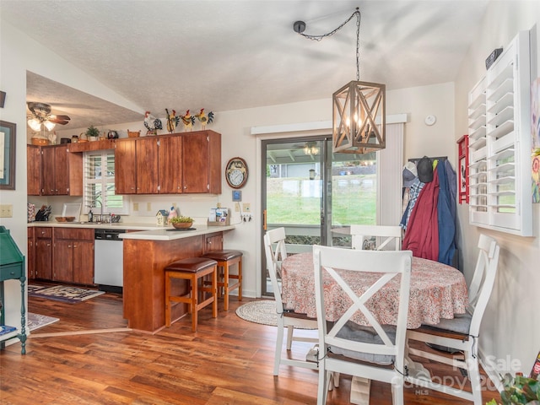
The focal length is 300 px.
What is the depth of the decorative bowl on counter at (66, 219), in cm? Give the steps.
Opposite edges: (55, 219), (75, 219)
Real span ≈ 33.6 cm
Apparent span = 75 - 55 = 20 px
Depth = focal length × real span / apparent span = 300 × 33.6 / 20 = 504.0 cm
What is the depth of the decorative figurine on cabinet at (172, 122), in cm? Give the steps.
Opposite edges: (172, 109), (173, 132)
Real span ≈ 31.7 cm
Apparent span = √((173 - 172)² + (132 - 109)²) = 23 px
Depth = focal length × real span / apparent span = 300 × 31.7 / 23 = 413.5 cm
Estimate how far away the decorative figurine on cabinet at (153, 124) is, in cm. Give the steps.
Opposite edges: (149, 111), (149, 134)
Real span ≈ 33.8 cm
Apparent span = 134 - 111 = 23 px
Depth = focal length × real span / apparent span = 300 × 33.8 / 23 = 440.9 cm
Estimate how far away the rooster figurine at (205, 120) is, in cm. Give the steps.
Opposite edges: (198, 122), (212, 111)
Real span ≈ 23.9 cm
Apparent span = √((212 - 198)² + (122 - 111)²) = 18 px
Depth = focal length × real span / apparent span = 300 × 23.9 / 18 = 398.3 cm
